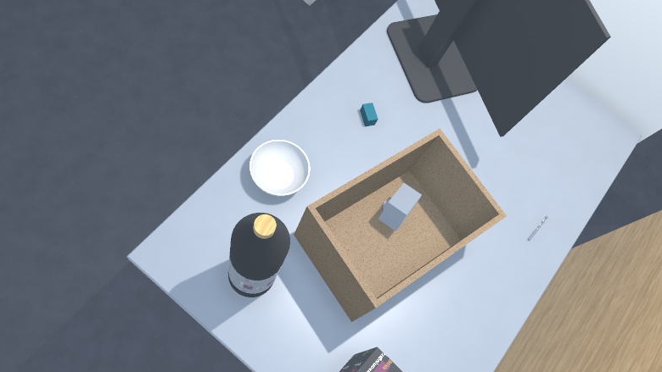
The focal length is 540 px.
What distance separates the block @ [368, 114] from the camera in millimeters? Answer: Around 1158 mm.
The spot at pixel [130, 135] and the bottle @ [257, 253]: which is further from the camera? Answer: The spot at pixel [130, 135].
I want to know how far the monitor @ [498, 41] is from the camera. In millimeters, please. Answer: Around 1037 mm.
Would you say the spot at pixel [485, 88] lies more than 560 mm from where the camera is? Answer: Yep.
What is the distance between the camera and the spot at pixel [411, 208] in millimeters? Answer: Around 1033 mm.
